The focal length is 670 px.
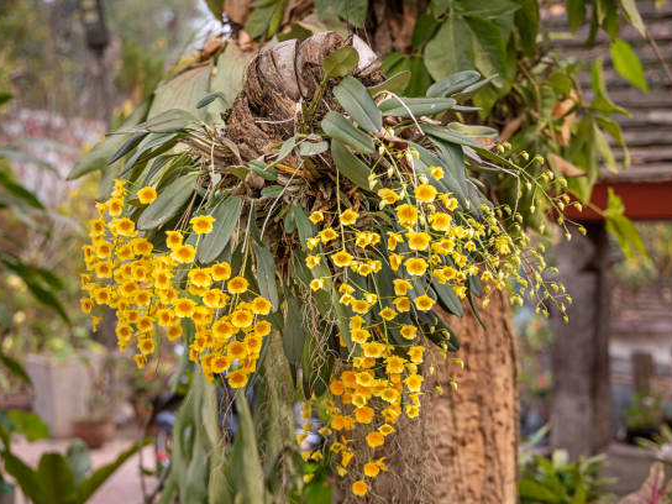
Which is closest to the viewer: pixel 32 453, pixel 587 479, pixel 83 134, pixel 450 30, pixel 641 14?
pixel 450 30

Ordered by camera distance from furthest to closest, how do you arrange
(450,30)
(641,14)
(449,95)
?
(641,14) → (450,30) → (449,95)

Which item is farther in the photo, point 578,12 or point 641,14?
point 641,14

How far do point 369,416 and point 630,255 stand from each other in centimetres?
90

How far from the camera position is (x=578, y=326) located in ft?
13.3

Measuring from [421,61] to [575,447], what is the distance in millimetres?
3469

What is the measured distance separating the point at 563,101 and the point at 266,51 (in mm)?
726

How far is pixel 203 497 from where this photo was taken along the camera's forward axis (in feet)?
4.27

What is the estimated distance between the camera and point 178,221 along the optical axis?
81 cm

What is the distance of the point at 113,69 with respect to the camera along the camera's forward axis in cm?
947

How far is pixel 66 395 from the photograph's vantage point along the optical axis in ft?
20.9

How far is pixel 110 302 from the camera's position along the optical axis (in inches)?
29.6

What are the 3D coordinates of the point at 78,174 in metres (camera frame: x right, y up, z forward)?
(-0.40, 0.12, 1.04)

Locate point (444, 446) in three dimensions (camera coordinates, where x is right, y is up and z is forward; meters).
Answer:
(0.19, -0.35, 1.21)

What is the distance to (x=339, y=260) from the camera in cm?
67

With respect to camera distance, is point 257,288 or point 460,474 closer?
point 257,288

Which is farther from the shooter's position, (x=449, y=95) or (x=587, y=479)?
(x=587, y=479)

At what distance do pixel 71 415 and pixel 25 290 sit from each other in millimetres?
1292

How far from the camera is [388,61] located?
112 centimetres

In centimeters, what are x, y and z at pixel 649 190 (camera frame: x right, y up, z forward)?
(138, 27, 299)

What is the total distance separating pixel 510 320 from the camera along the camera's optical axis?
1285mm

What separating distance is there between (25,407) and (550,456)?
16.9ft

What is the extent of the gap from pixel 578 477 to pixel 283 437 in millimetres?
1884
